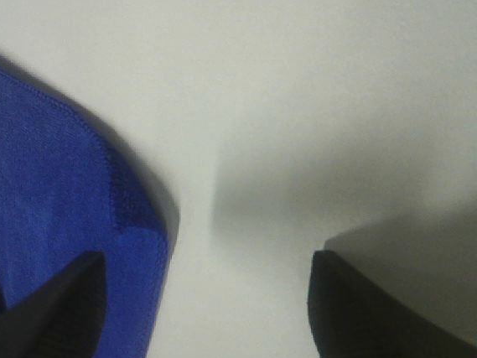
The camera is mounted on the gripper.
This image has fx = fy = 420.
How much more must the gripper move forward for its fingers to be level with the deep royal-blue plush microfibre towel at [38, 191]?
Approx. 0.102 m.
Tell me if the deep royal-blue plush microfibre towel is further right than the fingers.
No.
